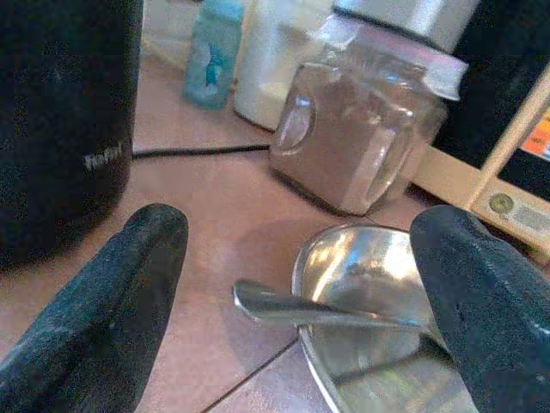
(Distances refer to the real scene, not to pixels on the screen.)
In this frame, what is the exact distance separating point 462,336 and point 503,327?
0.014m

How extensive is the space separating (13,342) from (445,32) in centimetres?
32.9

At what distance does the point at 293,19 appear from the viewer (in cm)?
37.3

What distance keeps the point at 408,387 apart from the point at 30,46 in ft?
0.716

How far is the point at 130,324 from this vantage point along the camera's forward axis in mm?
63

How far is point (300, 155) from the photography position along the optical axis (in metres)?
0.303

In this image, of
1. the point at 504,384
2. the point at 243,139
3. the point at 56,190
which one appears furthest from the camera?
the point at 243,139

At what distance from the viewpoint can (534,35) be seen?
0.296 metres

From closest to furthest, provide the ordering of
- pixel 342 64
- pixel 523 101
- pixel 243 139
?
pixel 342 64 → pixel 523 101 → pixel 243 139

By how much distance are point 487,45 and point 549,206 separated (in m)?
0.159

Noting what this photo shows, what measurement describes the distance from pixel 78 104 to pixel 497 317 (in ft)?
0.539

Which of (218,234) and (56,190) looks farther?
(218,234)

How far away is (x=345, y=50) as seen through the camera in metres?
0.262

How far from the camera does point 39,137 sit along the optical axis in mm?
139

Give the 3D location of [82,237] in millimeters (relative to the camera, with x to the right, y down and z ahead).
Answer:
(-108, 16, 190)

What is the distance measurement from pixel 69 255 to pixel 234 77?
34.1 centimetres

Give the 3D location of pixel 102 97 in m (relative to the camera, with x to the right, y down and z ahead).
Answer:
(-0.081, -0.051, 0.158)

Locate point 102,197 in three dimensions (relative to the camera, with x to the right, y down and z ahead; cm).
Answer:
(-9.3, -0.5, 18.2)

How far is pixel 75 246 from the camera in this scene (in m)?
0.188

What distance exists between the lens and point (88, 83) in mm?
147

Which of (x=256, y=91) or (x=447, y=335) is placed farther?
(x=256, y=91)

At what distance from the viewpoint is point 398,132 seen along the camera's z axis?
262 mm

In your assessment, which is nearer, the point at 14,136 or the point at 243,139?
the point at 14,136
